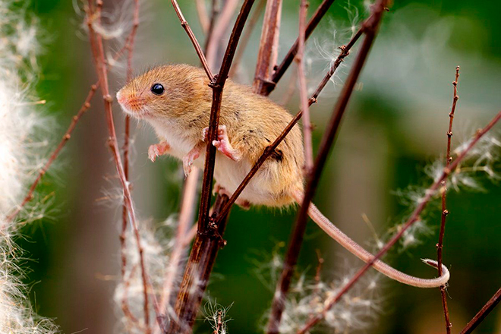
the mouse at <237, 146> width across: 3.2 cm
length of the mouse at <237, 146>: 11.5 cm
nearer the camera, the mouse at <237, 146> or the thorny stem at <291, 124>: the thorny stem
